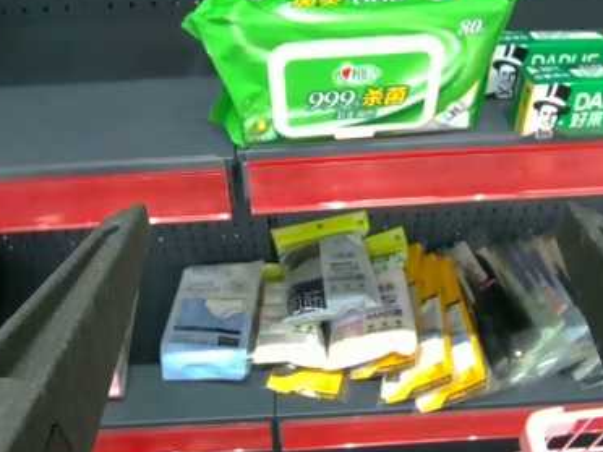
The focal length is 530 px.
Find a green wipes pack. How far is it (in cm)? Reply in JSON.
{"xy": [352, 54], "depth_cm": 34.8}
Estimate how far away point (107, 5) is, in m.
0.59
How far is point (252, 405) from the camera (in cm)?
72.4
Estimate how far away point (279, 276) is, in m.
0.83
